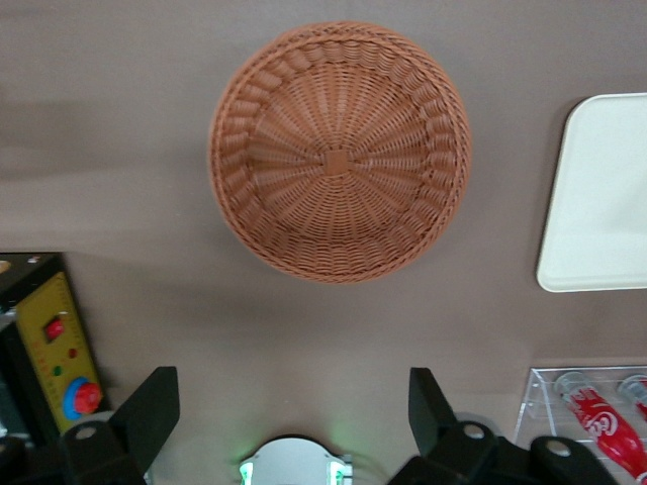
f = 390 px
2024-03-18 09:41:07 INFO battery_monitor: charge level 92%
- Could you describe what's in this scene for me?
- A round, reddish-brown wicker basket sits on a plain grey surface, with part of a white tray to its right. A black and yellow control box with a red knob is at the left, and red bottles lie in a clear container at the lower right. Black gripper fingers and a white-topped device show along the bottom edge.
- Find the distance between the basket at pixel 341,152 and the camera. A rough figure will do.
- 47 cm
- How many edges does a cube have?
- 12 edges
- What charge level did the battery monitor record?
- 92%
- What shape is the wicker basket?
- Round
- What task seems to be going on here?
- Unclear; the gripper isn't holding anything visible
